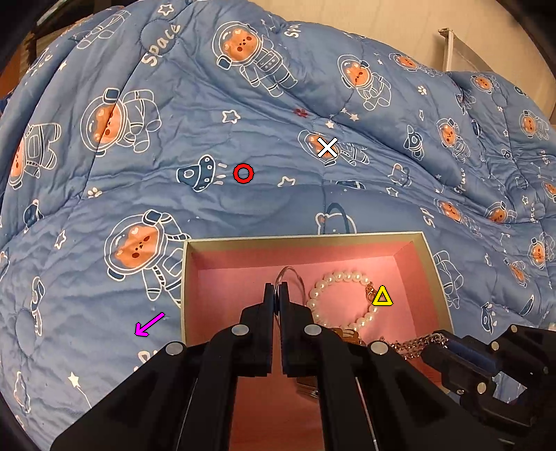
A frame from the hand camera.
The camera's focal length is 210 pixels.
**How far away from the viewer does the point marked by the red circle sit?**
23.9 cm

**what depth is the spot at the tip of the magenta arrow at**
12.2 cm

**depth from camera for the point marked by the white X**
29.3 cm

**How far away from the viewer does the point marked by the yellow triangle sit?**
17.7 cm

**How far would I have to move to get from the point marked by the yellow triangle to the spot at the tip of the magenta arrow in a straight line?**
21.3 cm

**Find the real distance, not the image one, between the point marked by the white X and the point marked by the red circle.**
13.9 cm

